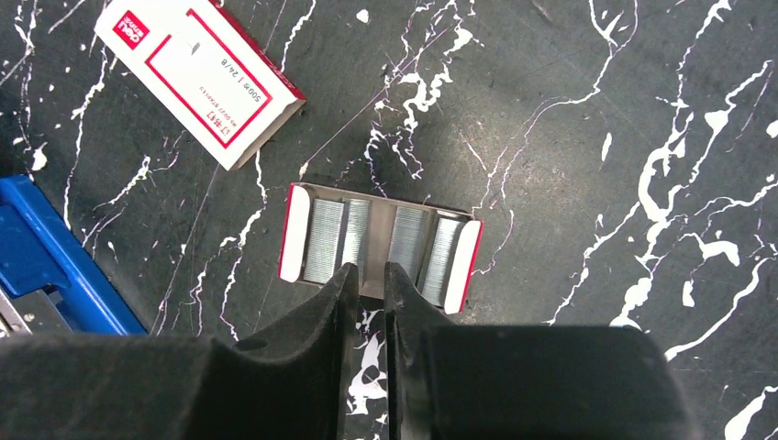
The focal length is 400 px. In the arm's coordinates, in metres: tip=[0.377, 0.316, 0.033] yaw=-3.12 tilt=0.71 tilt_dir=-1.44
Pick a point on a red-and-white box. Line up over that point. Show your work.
Red-and-white box: pixel (179, 41)
Spot straight below the gripper: (371, 264)
Gap right in the image: about -0.066 m
Gap up in the image: about 0.083 m
Image right, in the arm's axes = (cos(yaw), sin(yaw)) = (cos(-3.12), sin(-3.12)) = (-1.000, -0.022)
Image up, in the arm's axes = (-sin(yaw), cos(yaw)) = (0.022, -1.000)
Move = gap right * image right + gap up * image up = -0.066 * (-1.000, -0.022) + 0.083 * (0.022, -1.000) = (0.068, -0.082) m
New position = tip + move = (0.377, 0.316) + (0.068, -0.082) = (0.445, 0.234) m
Length of the move = sqrt(0.068^2 + (-0.082)^2) = 0.107 m
Lined up before the move (within 0.02 m)? 0.107 >= 0.02, so no
